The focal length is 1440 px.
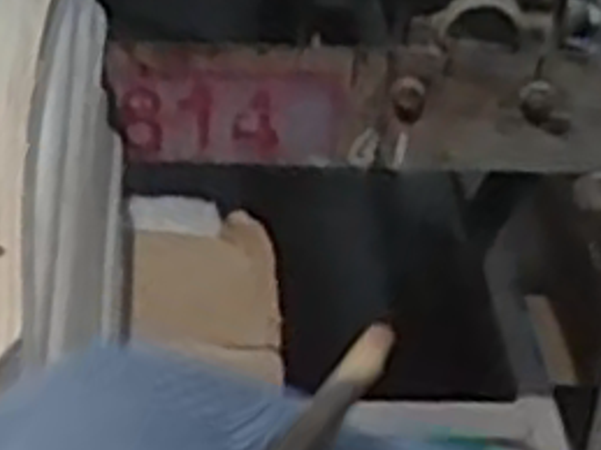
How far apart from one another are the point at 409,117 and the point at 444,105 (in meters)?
0.03

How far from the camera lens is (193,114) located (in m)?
1.08

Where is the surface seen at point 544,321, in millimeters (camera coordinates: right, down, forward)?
(333, 132, 2035)

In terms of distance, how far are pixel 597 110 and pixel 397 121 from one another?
0.487 ft

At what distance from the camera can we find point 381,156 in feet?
3.64

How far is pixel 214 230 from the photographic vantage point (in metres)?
1.08

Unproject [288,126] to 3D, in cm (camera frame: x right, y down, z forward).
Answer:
(-0.9, -7.4, 108.8)

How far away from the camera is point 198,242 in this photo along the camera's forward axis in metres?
1.06

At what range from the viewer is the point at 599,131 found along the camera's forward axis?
3.641 ft

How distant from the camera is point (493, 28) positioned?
41.46 inches

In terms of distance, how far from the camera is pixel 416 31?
3.568ft

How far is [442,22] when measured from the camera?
1.06m

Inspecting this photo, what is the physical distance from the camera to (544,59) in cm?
106.9

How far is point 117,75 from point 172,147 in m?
0.08

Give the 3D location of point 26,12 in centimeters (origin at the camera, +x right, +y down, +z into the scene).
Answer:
(-13.9, -10.8, 72.0)
